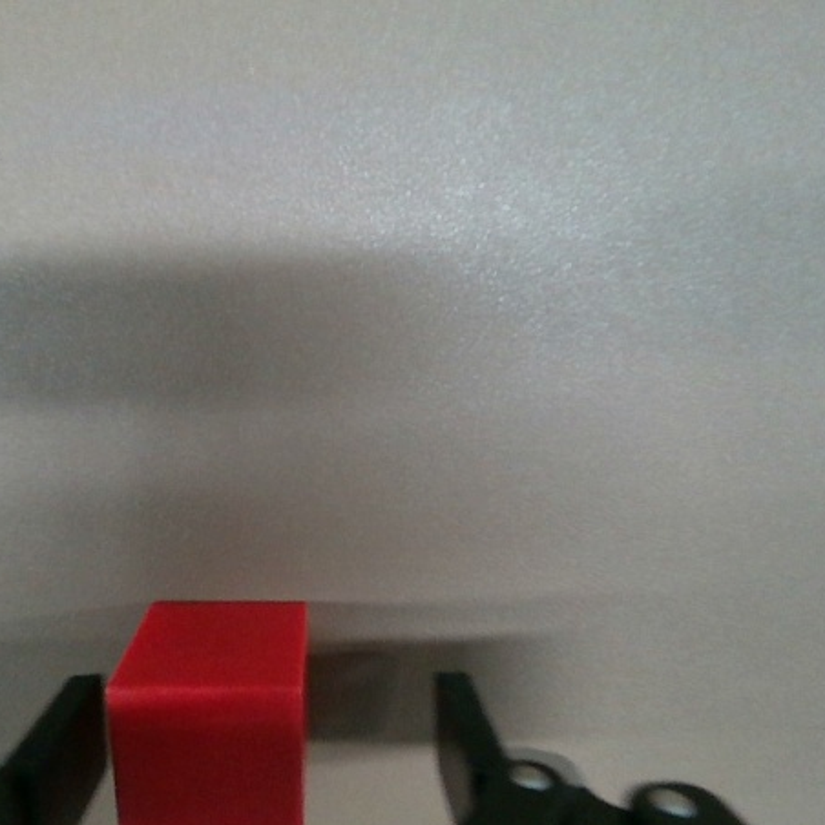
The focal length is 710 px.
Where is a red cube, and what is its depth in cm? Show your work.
Position in the image: (205, 694)
Edges: (110, 726), (305, 726)
Span in pixels = 305 - 110 = 195 px
True span ≈ 3.4 cm
Depth = focal length × true span / span in pixels = 710 × 3.4 / 195 = 12.4 cm
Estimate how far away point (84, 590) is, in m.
0.155
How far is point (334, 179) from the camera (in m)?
0.135
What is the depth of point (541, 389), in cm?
14.3
